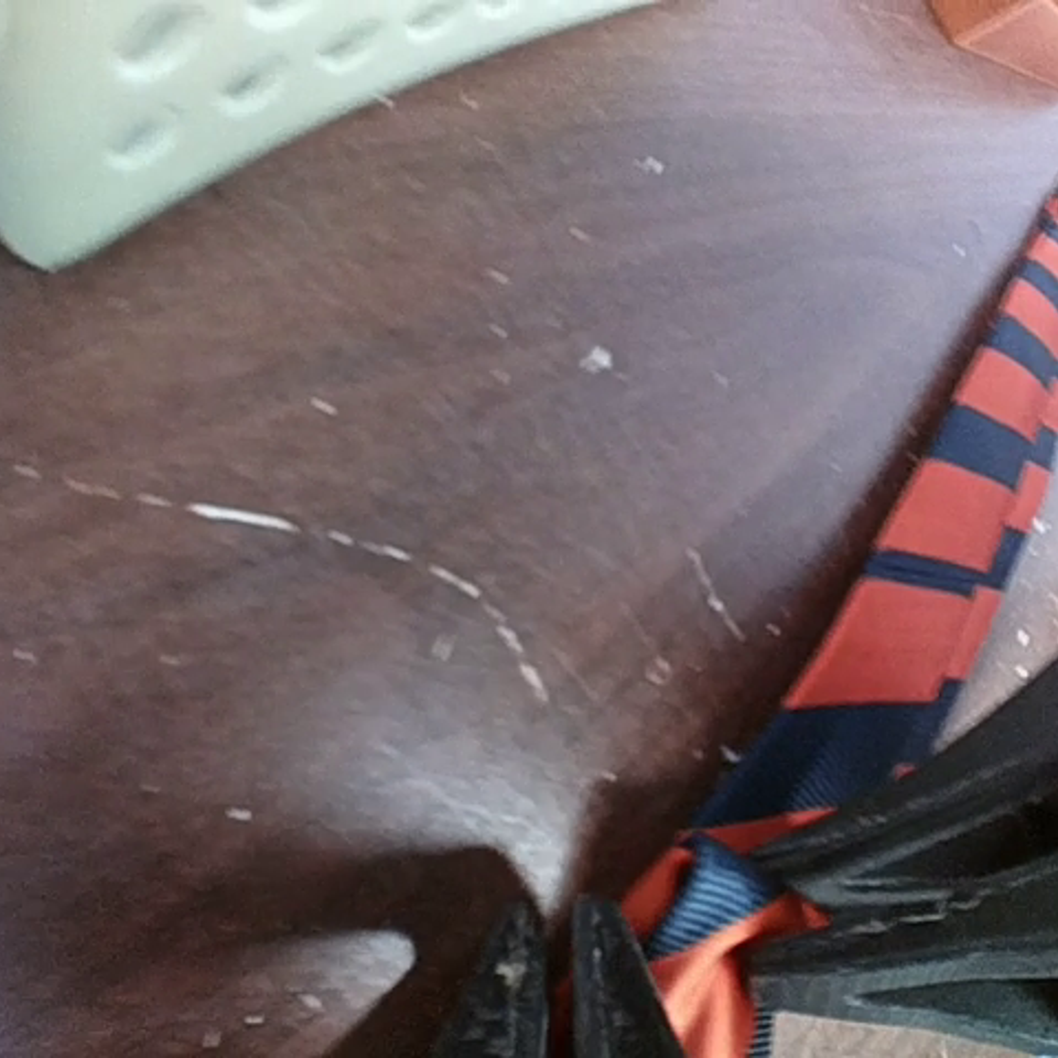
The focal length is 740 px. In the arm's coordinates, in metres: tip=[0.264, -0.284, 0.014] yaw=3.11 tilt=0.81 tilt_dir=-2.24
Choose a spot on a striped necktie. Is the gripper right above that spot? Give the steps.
Striped necktie: pixel (865, 715)
Going straight down, the gripper lands at: (536, 916)
Offset right in the picture: about 0.064 m
Offset up in the picture: about 0.027 m
Picture right, in the arm's axes = (cos(yaw), sin(yaw)) = (cos(3.11), sin(3.11)) = (-1.000, 0.032)
Picture up, in the arm's axes = (-sin(yaw), cos(yaw)) = (-0.032, -1.000)
Move = offset right * picture right + offset up * picture up = 0.064 * (-1.000, 0.032) + 0.027 * (-0.032, -1.000) = (-0.065, -0.025) m
New position = tip + move = (0.264, -0.284) + (-0.065, -0.025) = (0.199, -0.309) m
Distance to move = sqrt((-0.065)^2 + (-0.025)^2) = 0.070 m
Lined up (within 0.02 m)? 0.070 >= 0.02, so no
